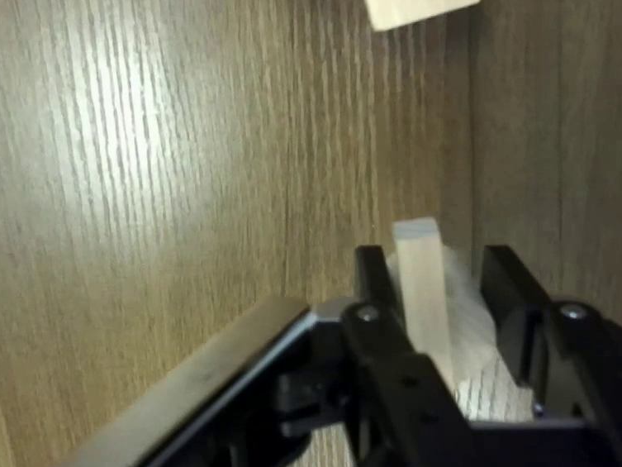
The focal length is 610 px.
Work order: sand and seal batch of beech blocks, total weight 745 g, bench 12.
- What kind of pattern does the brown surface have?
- streaky wood grain
- Checking: how far is the thin pale wooden brick at x=424, y=274 from my camera right now?
- 162 millimetres
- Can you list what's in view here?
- black gripper, pale wooden blocks, brown wood-grain surface
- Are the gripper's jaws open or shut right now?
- The gripper is open, with its two fingers spread apart.
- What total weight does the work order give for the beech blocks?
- 745 g
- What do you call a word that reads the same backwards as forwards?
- It is called a palindrome.
